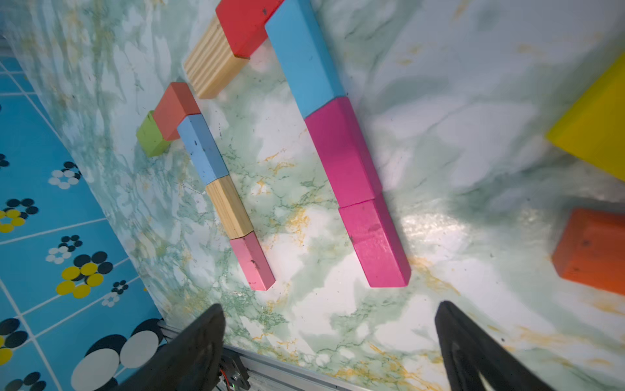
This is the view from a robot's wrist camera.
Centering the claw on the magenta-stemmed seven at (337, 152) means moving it 7 millimetres to the right and 47 millimetres up.
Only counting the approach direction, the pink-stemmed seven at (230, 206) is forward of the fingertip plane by 125 millimetres.
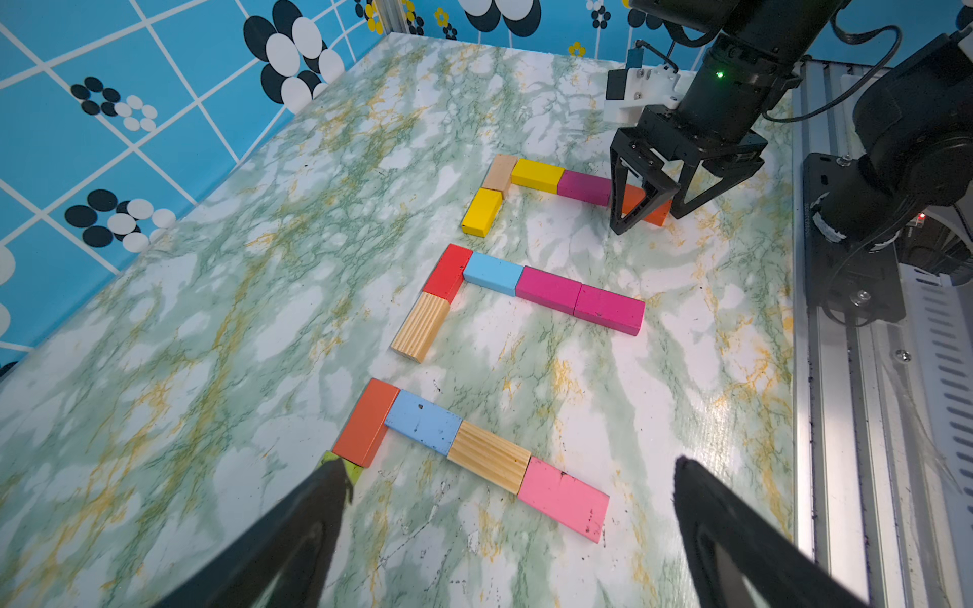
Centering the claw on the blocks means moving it 45 millimetres to the right and 149 millimetres down.
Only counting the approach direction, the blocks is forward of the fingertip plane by 90 millimetres.
